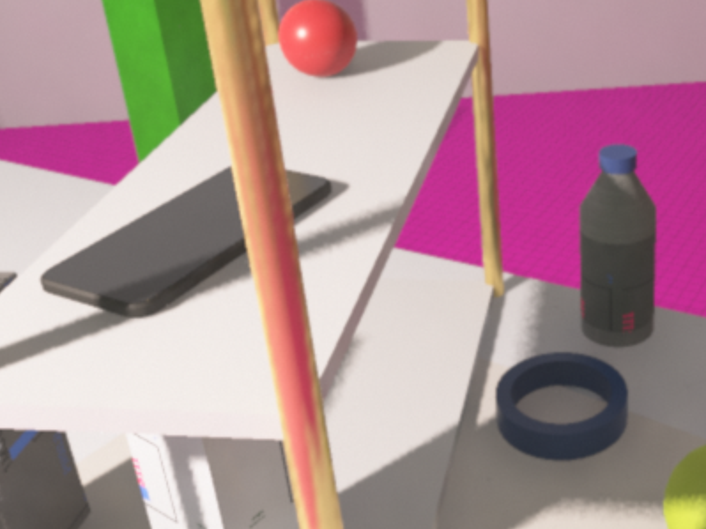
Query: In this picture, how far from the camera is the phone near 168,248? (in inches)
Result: About 20.4 inches.
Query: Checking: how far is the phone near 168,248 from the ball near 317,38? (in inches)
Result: About 10.1 inches.
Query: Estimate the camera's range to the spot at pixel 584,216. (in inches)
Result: About 30.6 inches.
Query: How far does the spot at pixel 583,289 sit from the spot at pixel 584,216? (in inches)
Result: About 2.8 inches.
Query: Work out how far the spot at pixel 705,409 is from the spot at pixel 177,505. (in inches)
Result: About 15.6 inches.
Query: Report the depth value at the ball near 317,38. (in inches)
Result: About 28.2 inches.
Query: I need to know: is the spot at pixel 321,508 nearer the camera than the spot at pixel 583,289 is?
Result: Yes.
